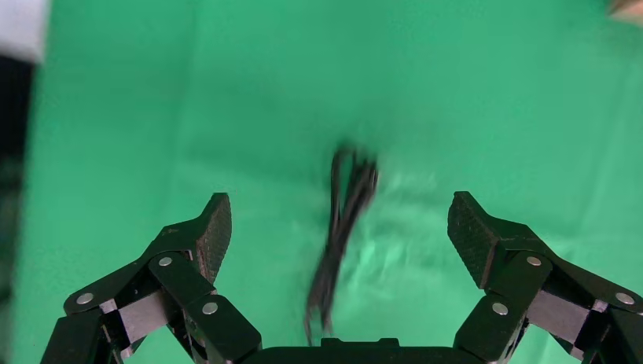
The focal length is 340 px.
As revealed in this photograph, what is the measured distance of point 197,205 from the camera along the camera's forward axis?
0.253m

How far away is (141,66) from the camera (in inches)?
9.23

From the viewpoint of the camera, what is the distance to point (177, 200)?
0.251m

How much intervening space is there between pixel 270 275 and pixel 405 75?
185mm

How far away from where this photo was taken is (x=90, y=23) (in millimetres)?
227

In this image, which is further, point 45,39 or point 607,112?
point 607,112

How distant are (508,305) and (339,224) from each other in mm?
189

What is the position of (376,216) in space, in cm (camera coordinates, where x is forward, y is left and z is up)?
(27.3, -4.3, -2.8)

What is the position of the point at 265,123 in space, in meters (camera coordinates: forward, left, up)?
(0.251, 0.041, 0.043)

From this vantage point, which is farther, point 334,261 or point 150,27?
point 334,261

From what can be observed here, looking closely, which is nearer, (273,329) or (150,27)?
(150,27)

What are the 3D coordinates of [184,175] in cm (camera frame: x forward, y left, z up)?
(24.9, 10.0, 0.5)

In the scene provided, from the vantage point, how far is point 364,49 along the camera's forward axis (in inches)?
9.96

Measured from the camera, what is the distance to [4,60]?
22.3 centimetres

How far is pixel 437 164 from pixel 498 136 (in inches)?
2.21

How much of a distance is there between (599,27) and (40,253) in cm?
46.0

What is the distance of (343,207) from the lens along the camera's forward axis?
0.877ft

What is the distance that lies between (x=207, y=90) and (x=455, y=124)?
7.45 inches

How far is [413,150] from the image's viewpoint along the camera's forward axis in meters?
0.270

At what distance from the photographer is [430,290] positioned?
288mm

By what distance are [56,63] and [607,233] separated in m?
0.455
